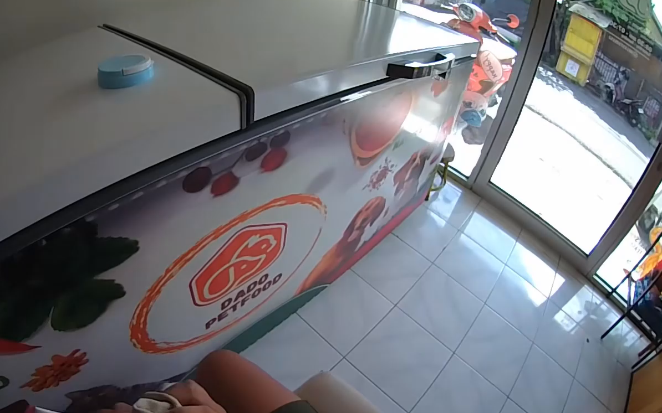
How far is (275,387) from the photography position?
52.5cm

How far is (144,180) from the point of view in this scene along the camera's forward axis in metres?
0.363

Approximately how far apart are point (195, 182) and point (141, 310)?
0.835 feet

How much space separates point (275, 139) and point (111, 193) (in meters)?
0.268

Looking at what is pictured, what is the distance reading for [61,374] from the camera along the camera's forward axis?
40.0 cm

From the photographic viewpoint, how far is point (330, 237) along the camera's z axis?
0.914m

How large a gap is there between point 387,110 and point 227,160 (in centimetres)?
45.6

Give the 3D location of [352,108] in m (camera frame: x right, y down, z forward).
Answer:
(0.047, -0.191, 0.652)

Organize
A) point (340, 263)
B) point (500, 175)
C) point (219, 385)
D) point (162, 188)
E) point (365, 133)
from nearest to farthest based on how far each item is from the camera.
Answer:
point (162, 188) → point (219, 385) → point (365, 133) → point (340, 263) → point (500, 175)

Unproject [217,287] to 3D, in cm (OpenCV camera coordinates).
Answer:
(-22.1, 16.3, 63.2)

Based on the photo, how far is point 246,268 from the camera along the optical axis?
67.6 cm

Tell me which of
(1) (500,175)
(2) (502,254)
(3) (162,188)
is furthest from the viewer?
(1) (500,175)

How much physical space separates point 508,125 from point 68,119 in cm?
178.7

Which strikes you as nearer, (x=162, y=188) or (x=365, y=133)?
(x=162, y=188)

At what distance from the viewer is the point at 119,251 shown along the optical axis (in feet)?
1.283

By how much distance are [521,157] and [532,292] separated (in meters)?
1.510

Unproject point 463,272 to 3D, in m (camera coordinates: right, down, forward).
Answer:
(0.606, 0.289, 1.432)

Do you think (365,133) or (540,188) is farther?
(540,188)

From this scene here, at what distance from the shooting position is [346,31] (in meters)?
1.823

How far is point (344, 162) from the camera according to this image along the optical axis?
2.450 ft

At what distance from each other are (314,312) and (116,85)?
935 mm

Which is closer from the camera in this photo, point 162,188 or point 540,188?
point 162,188

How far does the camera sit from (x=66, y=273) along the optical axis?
331 millimetres
